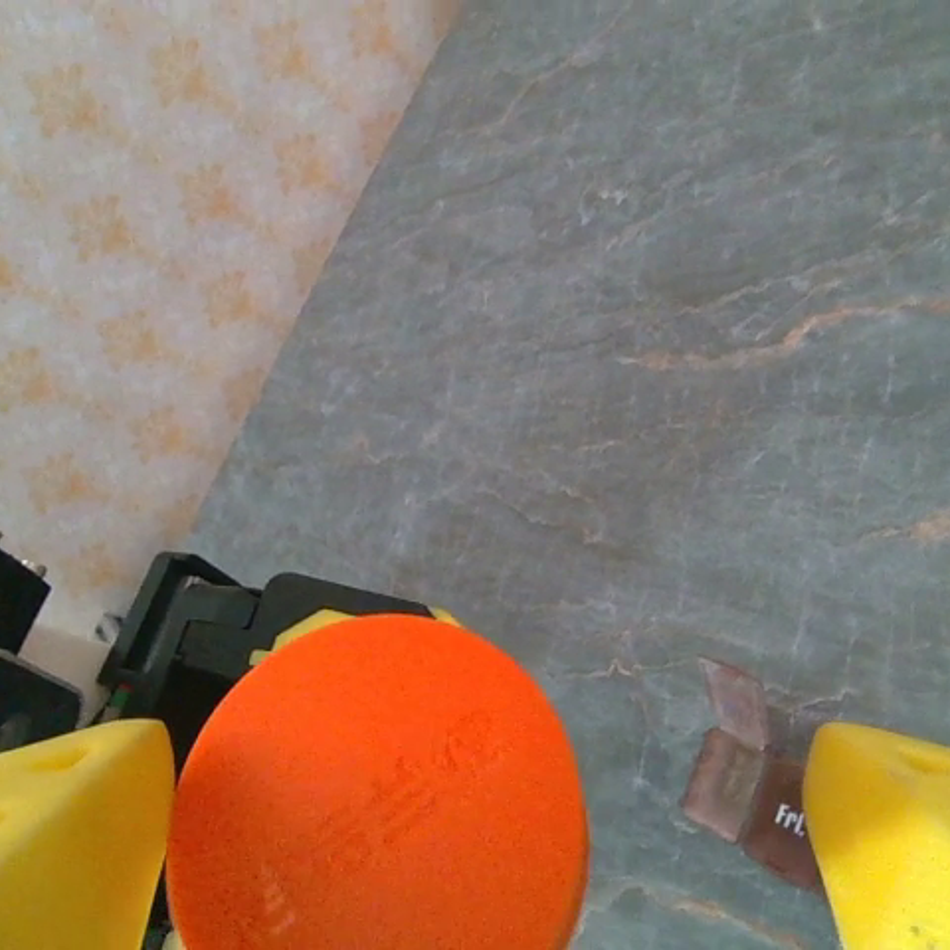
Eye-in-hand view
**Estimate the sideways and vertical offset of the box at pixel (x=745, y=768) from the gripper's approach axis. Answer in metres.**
right 0.099 metres / down 0.165 metres

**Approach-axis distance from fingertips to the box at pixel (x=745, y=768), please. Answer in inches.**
5.9 inches

